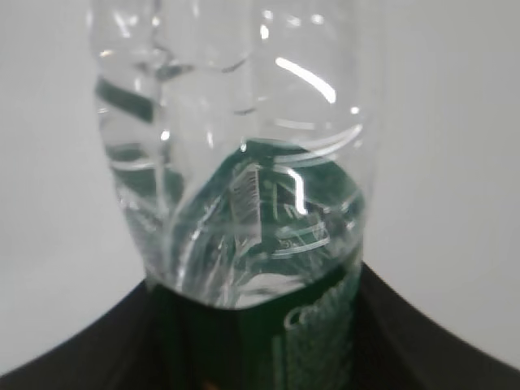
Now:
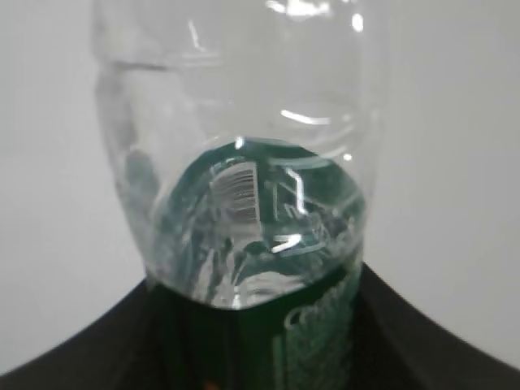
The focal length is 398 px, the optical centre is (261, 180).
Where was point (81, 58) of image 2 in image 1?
out of view
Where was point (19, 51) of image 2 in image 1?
out of view
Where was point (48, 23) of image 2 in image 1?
out of view
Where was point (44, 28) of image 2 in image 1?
out of view
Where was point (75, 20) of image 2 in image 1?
out of view
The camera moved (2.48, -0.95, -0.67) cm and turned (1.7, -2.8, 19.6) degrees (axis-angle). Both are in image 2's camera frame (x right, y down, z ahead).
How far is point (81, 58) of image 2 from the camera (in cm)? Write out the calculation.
In image 1: out of view, so can't triangulate
Depth ≈ 38.9 cm
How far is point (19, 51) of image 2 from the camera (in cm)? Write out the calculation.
In image 1: out of view, so can't triangulate
Depth ≈ 33.8 cm
